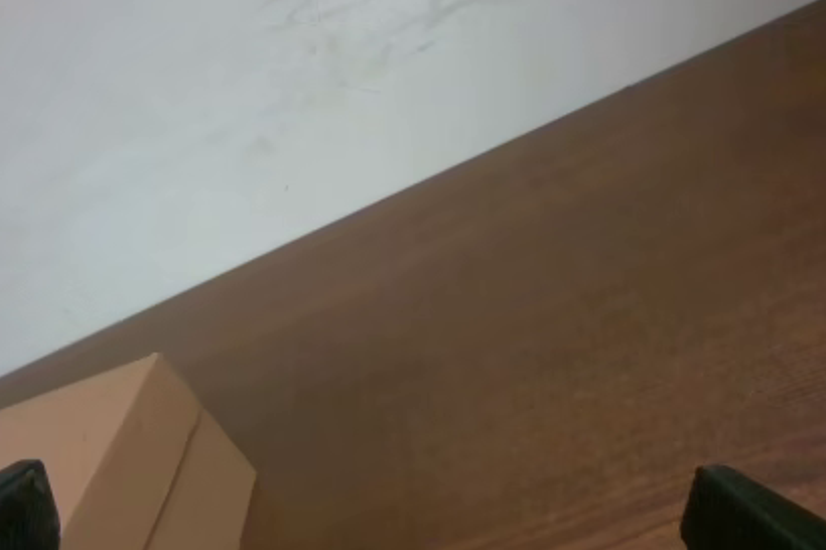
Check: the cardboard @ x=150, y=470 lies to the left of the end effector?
Yes
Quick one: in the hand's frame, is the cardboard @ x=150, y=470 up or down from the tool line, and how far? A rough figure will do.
Go 0.14 m down.
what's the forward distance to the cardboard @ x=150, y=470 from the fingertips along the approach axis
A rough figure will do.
Roughly 0.16 m ahead of the tips.
